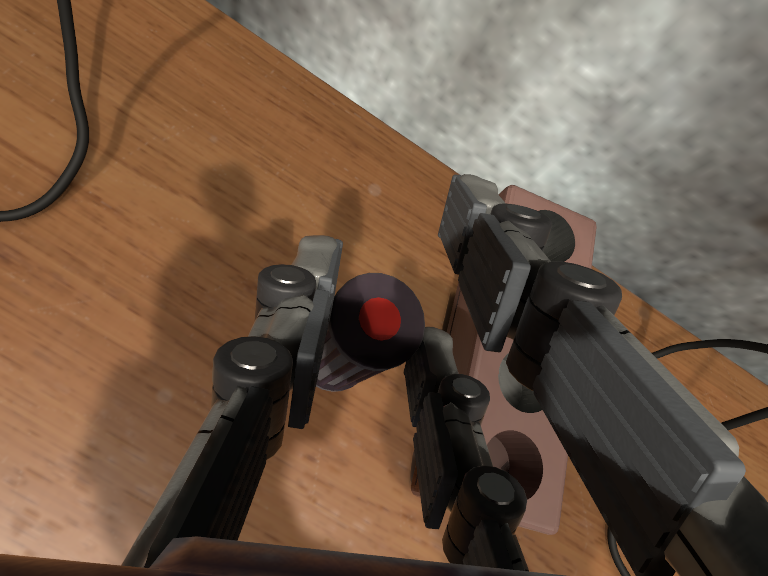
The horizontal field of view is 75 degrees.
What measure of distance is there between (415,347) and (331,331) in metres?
0.028

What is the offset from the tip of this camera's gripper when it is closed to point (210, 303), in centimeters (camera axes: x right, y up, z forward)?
(-10.4, -0.5, 15.1)

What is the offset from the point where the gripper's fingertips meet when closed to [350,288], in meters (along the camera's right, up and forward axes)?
(-0.011, 0.005, 0.012)

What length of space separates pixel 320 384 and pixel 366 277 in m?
0.066

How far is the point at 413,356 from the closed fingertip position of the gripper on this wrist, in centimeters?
3.0

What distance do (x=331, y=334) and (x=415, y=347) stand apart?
2.7 centimetres

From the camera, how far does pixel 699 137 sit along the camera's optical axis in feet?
0.913

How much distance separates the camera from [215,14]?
1.173 ft

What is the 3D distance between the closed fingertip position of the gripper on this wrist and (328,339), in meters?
0.030

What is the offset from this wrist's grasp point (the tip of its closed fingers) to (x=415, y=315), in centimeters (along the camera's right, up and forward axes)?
(1.0, -0.4, 1.6)

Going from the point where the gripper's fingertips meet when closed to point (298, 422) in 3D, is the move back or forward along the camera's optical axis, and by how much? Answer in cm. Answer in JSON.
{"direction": "back", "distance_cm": 3.9}

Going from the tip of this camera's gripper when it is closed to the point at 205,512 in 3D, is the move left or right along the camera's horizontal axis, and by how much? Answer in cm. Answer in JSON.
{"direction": "left", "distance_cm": 2.3}

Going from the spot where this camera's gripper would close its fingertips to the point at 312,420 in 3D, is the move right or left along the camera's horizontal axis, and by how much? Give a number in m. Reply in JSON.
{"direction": "left", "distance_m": 0.042}

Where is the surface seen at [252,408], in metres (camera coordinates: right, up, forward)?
(-0.022, -0.020, 0.084)

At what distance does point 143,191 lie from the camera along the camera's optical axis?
1.004 feet

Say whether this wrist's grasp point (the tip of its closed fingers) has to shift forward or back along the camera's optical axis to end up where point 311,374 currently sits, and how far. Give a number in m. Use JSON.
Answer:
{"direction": "back", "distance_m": 0.045}

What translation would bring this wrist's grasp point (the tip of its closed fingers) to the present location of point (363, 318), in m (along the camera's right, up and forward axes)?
(-0.006, -0.005, 0.010)

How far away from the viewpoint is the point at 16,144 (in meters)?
0.292

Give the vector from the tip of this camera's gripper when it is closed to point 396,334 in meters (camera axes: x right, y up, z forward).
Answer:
(0.004, -0.010, 0.012)

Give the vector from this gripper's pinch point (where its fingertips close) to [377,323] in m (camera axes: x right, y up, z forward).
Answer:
(-0.002, -0.006, 0.011)
